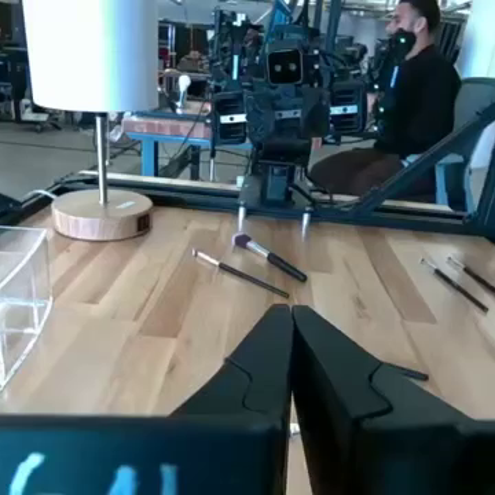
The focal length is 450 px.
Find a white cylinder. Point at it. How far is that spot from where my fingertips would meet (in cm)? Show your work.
Where the fingertips would meet: at (297, 330), depth ≈ 11.0 cm
White cylinder: at (92, 36), depth ≈ 50.9 cm
Ahead = object depth - fingertip depth = 50.9 - 11.0 = 39.9 cm
Right of the fingertips ≈ -19.8 cm
Down from the fingertips ≈ -26.7 cm
Straight-line distance = √(ahead² + right² + down²) = √(39.9² + (-19.8)² + (-26.7)²) = 51.9 cm
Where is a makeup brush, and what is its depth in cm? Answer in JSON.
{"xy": [242, 239], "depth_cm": 63.2}
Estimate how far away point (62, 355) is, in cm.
37.1
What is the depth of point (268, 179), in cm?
73.7
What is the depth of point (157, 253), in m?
0.58
